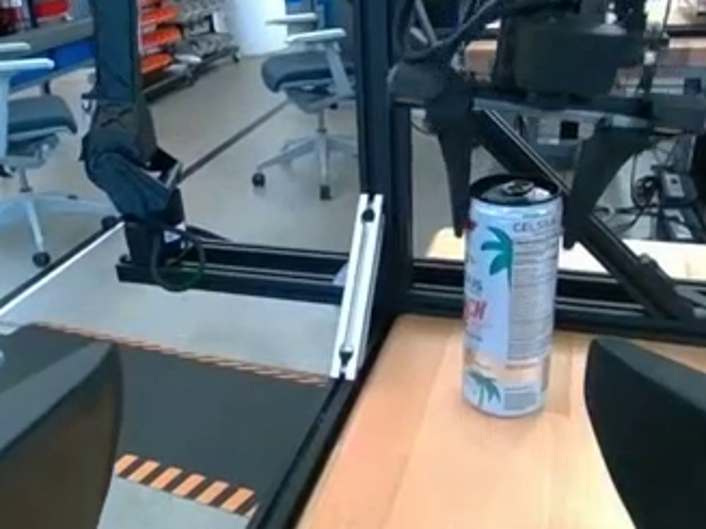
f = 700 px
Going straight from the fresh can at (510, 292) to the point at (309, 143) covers 3.04 m.
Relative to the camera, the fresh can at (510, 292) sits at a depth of 0.44 m.
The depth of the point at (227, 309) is 2.22 m.
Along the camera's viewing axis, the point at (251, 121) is 4.09 m out.
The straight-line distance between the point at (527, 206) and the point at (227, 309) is 1.87 m.
